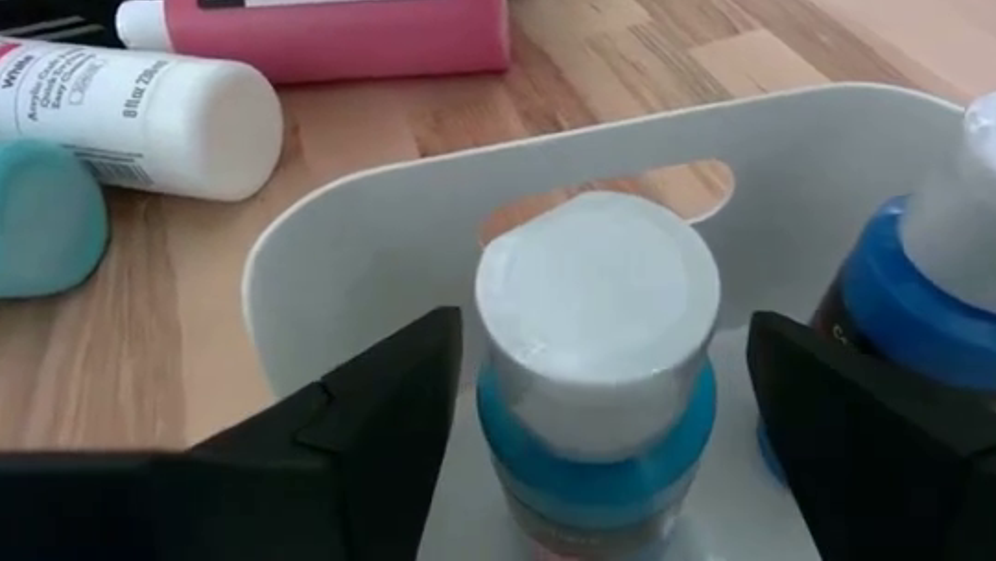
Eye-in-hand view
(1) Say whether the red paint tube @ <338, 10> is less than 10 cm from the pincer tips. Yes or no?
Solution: No
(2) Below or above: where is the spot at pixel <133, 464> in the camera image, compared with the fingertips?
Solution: Below
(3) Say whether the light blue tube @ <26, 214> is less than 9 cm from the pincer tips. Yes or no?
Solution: No
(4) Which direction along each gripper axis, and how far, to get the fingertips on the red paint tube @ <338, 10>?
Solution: Left: 9.5 cm / up: 5.5 cm / forward: 15.7 cm
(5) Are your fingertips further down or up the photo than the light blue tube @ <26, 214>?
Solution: Down
